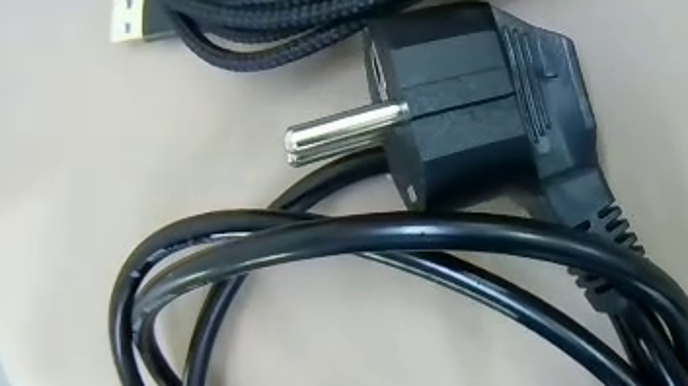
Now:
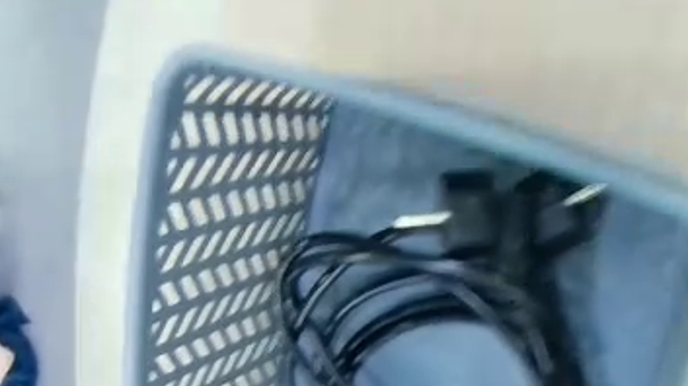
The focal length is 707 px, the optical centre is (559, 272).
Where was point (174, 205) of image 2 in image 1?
out of view
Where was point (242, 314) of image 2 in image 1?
out of view
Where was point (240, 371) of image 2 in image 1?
out of view
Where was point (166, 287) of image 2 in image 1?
out of view
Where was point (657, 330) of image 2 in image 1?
out of view
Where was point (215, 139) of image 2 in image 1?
out of view
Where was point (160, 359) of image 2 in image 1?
out of view
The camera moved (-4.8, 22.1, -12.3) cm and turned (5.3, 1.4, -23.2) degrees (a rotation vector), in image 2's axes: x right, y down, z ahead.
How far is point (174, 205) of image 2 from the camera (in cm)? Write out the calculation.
Match in image 1: out of view, so can't triangulate
Depth ≈ 26.3 cm
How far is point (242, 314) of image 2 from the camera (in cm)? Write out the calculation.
Match in image 1: out of view, so can't triangulate
Depth ≈ 33.8 cm
